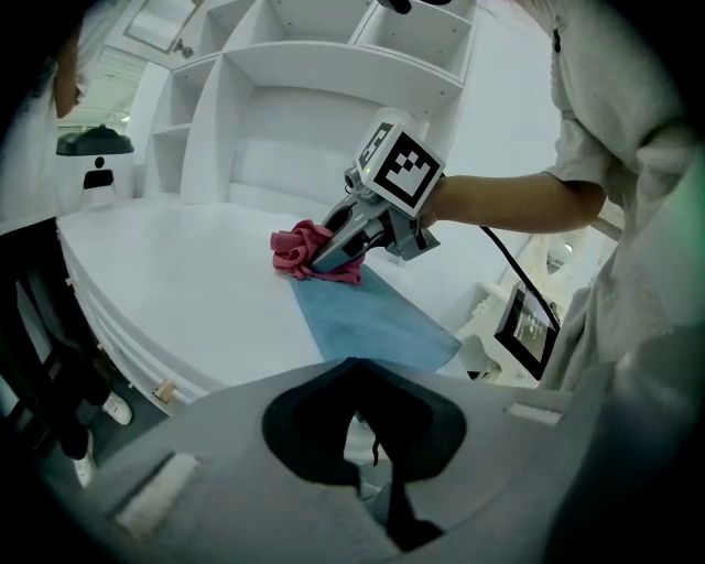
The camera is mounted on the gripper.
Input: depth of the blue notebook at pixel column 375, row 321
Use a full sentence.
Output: The depth of the blue notebook at pixel column 375, row 321 is 16.7 cm.
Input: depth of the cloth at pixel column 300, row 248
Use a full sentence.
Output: The depth of the cloth at pixel column 300, row 248 is 18.8 cm.
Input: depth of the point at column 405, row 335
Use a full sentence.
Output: The depth of the point at column 405, row 335 is 16.0 cm.
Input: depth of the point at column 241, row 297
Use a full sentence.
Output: The depth of the point at column 241, row 297 is 14.2 cm.
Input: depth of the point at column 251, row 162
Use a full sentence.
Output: The depth of the point at column 251, row 162 is 52.5 cm.
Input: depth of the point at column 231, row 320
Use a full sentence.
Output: The depth of the point at column 231, row 320 is 11.6 cm.
